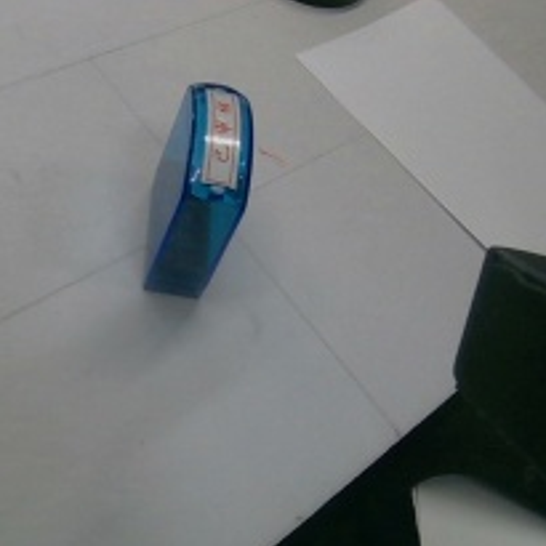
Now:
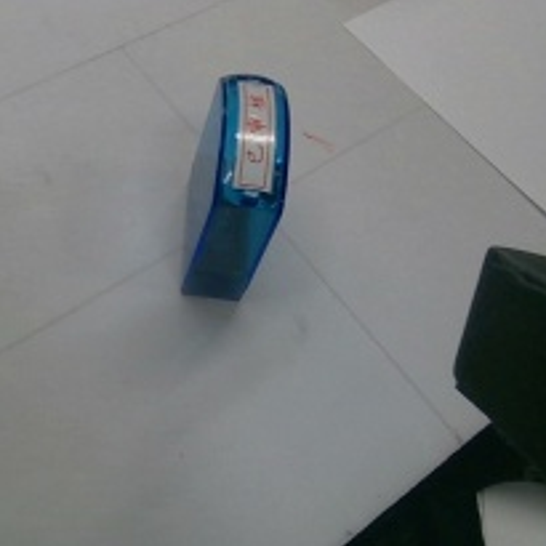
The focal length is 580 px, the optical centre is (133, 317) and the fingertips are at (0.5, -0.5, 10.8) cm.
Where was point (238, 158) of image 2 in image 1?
[206, 157]
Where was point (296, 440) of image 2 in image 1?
[251, 431]
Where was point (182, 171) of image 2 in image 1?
[146, 177]
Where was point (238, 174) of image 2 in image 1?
[206, 171]
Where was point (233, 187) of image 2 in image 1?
[201, 183]
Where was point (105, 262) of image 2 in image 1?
[70, 257]
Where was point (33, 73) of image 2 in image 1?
[4, 76]
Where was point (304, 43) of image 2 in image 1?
[261, 69]
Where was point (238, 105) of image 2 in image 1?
[206, 109]
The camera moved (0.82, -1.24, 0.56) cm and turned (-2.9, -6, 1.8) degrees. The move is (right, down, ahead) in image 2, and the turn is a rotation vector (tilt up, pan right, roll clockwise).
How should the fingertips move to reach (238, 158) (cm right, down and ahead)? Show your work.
Same point in image 1: (206, 157)
Lens distortion: small
Without the rotation = (206, 157) rotated by (2.9, 6, -1.8) degrees = (265, 118)
Shift in y = 118 − 158 = -40 px
Pixels from centre = 118 − 317 = -199 px
Depth = (focal length × move down − pixels from centre × move ahead) / shift = (580 × (-1.24) − (-199) × 0.56) / (-40) = (-719.2 − (-111.44)) / (-40) = -607.76 / (-40) = 15.2 cm
Right of the camera = (x − centre x) × depth / focal length = (238 − 133) × 15.2 / 580 = 2.8 cm
Down from the camera = (y − centre y) × depth / focal length = (158 − 317) × 15.2 / 580 = -4.2 cm
From the fingertips = (right, down, depth) − fingertips = (2.8, -4.2, 15.2) − (0.5, -0.5, 10.8) = (2.3, -3.7, 4.4) cm
If I closed now, would that point be between the fingertips? no
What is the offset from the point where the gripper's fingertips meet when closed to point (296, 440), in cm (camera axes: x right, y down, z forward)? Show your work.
Same point in image 1: (251, 431)
Lens distortion: small
Without the rotation = (251, 431) rotated by (2.9, 6, -1.8) degrees = (318, 399)
Shift in y = 399 − 440 = -41 px
Pixels from centre = 399 − 317 = 82 px
Depth = (focal length × move down − pixels from centre × move ahead) / shift = (580 × (-1.24) − 82 × 0.56) / (-41) = (-719.2 − 45.92) / (-41) = -765.12 / (-41) = 18.7 cm
Right of the camera = (x − centre x) × depth / focal length = (296 − 133) × 18.7 / 580 = 5.3 cm
Down from the camera = (y − centre y) × depth / focal length = (440 − 317) × 18.7 / 580 = 4.0 cm
From the fingertips = (right, down, depth) − fingertips = (5.3, 4.0, 18.7) − (0.5, -0.5, 10.8) = (4.8, 4.5, 7.9) cm
If I closed now, would that point be between the fingertips? no
